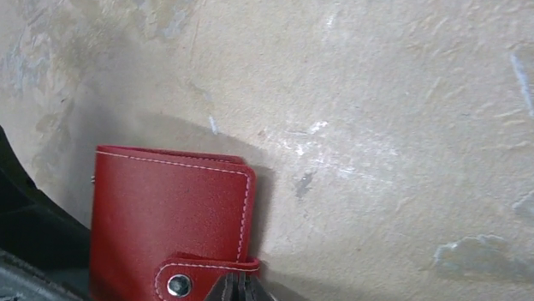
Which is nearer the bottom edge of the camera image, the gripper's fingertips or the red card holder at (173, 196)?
the gripper's fingertips
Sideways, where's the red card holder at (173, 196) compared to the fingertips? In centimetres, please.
2.8 centimetres left
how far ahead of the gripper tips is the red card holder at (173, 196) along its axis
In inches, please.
about 1.0 inches
